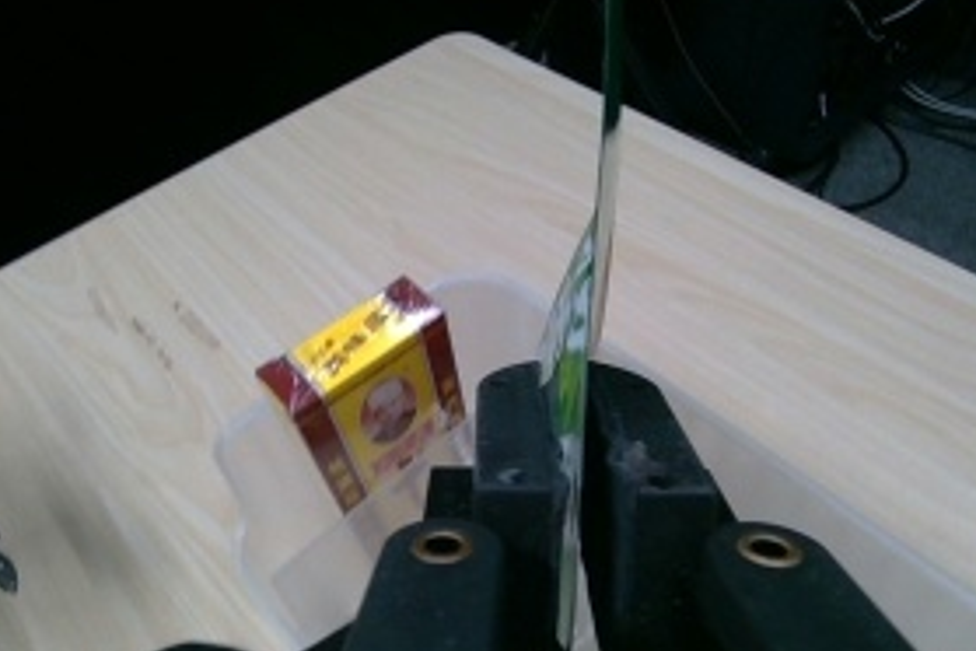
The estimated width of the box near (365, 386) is 5.6 cm.
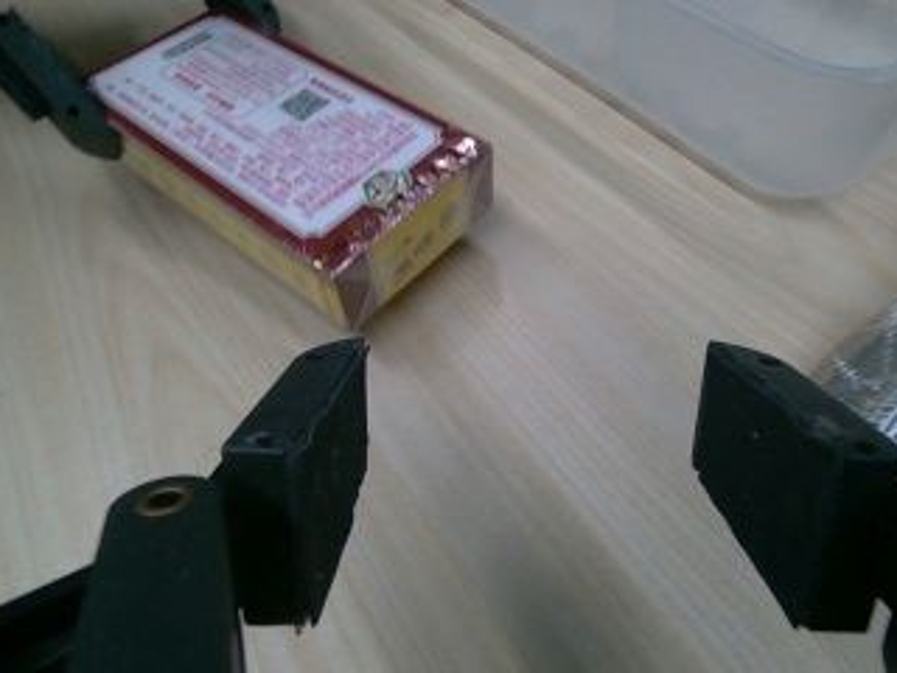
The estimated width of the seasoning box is 6.1 cm.
